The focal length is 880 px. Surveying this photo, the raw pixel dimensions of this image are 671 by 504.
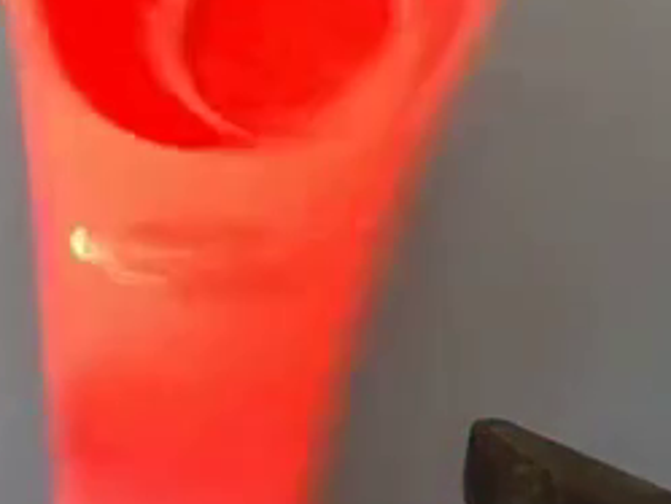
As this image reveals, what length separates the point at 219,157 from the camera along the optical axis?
0.102 m

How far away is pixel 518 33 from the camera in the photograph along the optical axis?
15.6cm

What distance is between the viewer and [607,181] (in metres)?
0.151

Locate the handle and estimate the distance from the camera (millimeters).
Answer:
(176,483), 105 millimeters

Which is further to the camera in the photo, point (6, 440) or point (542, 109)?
point (542, 109)

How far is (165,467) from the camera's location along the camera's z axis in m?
0.104

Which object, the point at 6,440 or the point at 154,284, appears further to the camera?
the point at 6,440

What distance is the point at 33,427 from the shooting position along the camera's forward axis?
127 millimetres

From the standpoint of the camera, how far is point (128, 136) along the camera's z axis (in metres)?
0.101

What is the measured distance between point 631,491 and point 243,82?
7.3 cm

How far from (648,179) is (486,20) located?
36 mm

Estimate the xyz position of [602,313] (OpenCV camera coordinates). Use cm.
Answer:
(4.0, 1.0, 14.5)

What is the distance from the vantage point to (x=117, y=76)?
11.3 centimetres

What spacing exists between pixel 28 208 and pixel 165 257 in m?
0.047

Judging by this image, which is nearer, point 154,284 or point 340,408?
point 154,284

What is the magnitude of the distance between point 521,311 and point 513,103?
0.113 ft

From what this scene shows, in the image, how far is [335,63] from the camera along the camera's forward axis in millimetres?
129

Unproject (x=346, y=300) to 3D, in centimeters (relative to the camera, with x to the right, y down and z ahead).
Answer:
(0.1, 0.6, 10.8)
